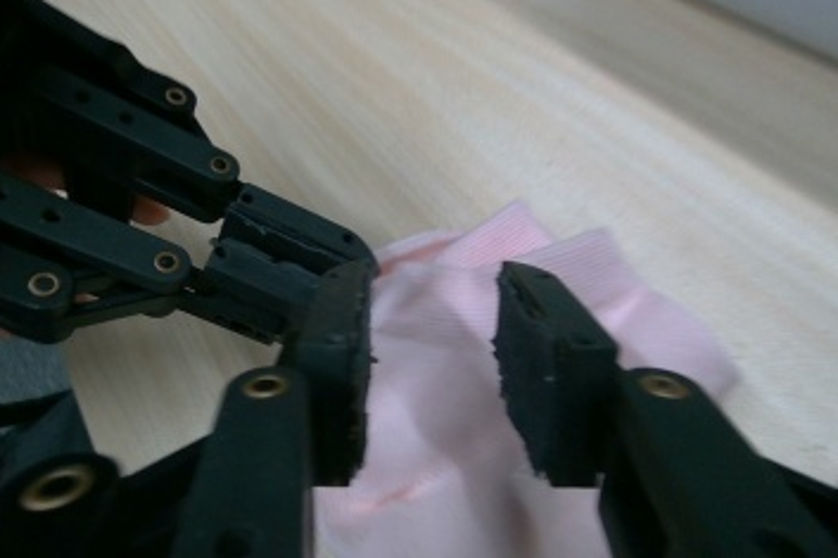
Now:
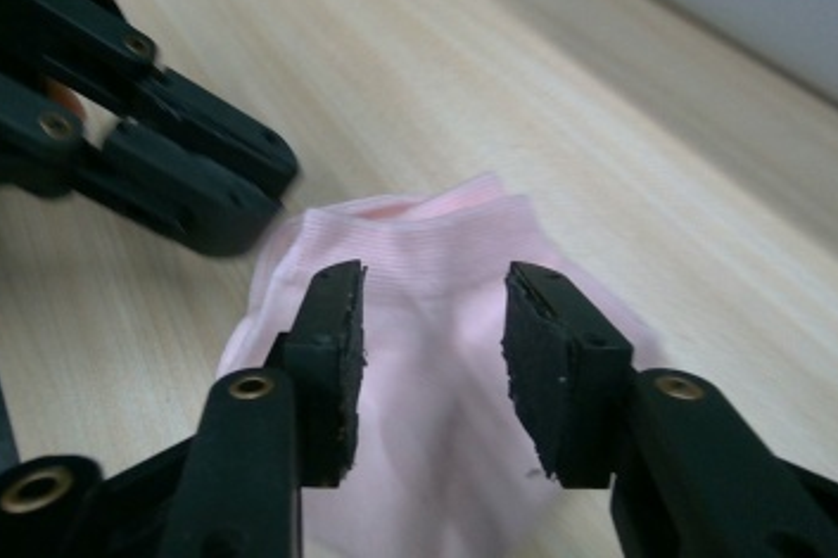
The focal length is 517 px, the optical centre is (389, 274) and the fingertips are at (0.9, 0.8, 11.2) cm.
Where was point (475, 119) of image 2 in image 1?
[506, 140]
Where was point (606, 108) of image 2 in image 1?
[637, 114]
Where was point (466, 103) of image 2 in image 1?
[495, 124]
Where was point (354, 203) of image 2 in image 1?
[399, 244]
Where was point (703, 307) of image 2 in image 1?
[756, 312]
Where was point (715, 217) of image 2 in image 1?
[761, 217]
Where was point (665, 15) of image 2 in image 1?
[690, 11]
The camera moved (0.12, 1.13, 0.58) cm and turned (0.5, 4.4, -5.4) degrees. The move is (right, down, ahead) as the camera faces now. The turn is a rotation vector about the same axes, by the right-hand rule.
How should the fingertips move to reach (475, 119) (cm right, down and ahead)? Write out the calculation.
In image 1: (506, 140)
Lens distortion: small
With the camera's turn undone = (506, 140) rotated by (-0.5, -4.4, 5.4) degrees = (476, 156)
Disparity in y = 156 - 119 = 37 px
Pixels from centre = 156 - 274 = -118 px
Depth = (focal length × move down - pixels from centre × move ahead) / disparity = (517 × 1.13 - (-118) × 0.58) / 37 = (584.21 - (-68.44)) / 37 = 652.65 / 37 = 17.6 cm
Right of the camera = (x - centre x) × depth / focal length = (475 - 389) × 17.6 / 517 = 2.9 cm
Down from the camera = (y - centre y) × depth / focal length = (119 - 274) × 17.6 / 517 = -5.3 cm
Offset = (right, down, depth) - fingertips = (2.9, -5.3, 17.6) - (0.9, 0.8, 11.2) = (2.0, -6.1, 6.4) cm
Between the fingers? no
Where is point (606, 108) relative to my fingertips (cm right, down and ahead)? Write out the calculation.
In image 1: (637, 114)
Lens distortion: small
With the camera's turn undone = (637, 114) rotated by (-0.5, -4.4, 5.4) degrees = (602, 146)
Disparity in y = 146 - 108 = 38 px
Pixels from centre = 146 - 274 = -128 px
Depth = (focal length × move down - pixels from centre × move ahead) / disparity = (517 × 1.13 - (-128) × 0.58) / 38 = (584.21 - (-74.24)) / 38 = 658.45 / 38 = 17.3 cm
Right of the camera = (x - centre x) × depth / focal length = (606 - 389) × 17.3 / 517 = 7.3 cm
Down from the camera = (y - centre y) × depth / focal length = (108 - 274) × 17.3 / 517 = -5.6 cm
Offset = (right, down, depth) - fingertips = (7.3, -5.6, 17.3) - (0.9, 0.8, 11.2) = (6.4, -6.4, 6.1) cm
Between the fingers? no
